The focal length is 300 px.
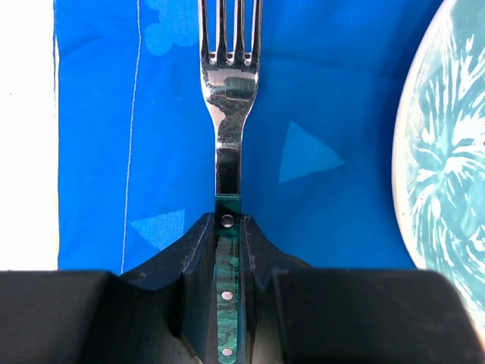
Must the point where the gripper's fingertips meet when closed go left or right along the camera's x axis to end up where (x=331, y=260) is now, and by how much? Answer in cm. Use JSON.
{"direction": "right", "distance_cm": 5.5}

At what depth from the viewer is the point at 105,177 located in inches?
6.43

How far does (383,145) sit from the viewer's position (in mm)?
142

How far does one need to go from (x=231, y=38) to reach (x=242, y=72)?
1.5 cm

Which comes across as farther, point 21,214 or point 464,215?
point 21,214

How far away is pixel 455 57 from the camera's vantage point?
11.5cm

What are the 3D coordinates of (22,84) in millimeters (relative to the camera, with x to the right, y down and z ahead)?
(-117, -55, 158)

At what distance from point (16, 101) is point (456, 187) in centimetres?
22.6

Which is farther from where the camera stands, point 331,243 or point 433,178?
point 331,243

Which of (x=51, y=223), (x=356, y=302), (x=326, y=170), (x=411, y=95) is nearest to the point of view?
(x=356, y=302)

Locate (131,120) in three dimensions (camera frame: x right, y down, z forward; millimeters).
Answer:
(-56, -34, 154)

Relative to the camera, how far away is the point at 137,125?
0.154 metres

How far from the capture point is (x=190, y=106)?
0.149 m

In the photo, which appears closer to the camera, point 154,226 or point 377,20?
point 377,20

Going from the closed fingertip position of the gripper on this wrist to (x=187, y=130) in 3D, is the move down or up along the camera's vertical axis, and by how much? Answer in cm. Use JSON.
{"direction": "up", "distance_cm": 4.6}

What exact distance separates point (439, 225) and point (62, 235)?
0.660 ft

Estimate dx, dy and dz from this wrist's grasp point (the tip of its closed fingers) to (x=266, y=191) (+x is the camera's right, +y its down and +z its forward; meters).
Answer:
(0.020, -0.015, 0.005)

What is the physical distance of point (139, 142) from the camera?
0.156 metres

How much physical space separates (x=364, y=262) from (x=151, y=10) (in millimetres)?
166

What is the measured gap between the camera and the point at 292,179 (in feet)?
0.497

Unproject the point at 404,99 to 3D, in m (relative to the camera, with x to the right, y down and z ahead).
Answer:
(0.065, -0.034, 0.115)

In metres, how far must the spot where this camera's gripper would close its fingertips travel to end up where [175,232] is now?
0.035

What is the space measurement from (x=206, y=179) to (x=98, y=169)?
2.40 inches

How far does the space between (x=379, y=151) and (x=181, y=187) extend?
10.2 cm

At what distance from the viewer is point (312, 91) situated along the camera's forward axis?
0.140m

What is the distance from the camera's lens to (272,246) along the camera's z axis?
98 mm

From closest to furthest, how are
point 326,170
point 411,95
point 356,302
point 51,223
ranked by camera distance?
1. point 356,302
2. point 411,95
3. point 326,170
4. point 51,223
